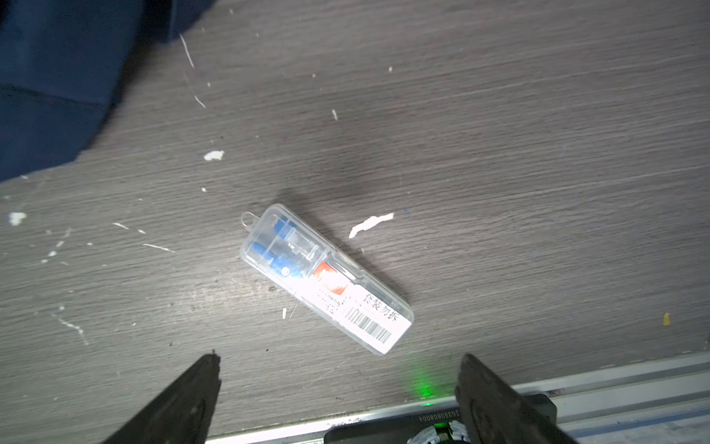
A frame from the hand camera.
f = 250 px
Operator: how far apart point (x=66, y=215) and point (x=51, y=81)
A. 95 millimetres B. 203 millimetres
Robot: A. 95 millimetres
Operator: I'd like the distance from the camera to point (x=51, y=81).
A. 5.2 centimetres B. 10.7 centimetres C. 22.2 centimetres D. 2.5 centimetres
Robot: B. 10.7 centimetres
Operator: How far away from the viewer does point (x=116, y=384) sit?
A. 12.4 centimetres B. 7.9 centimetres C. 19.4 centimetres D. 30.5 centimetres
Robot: C. 19.4 centimetres
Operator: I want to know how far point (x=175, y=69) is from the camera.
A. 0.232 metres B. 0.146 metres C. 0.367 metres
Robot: B. 0.146 metres
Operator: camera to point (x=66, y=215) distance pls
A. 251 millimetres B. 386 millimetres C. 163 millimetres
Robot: C. 163 millimetres
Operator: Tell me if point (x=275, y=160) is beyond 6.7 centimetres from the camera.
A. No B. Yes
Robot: B. Yes
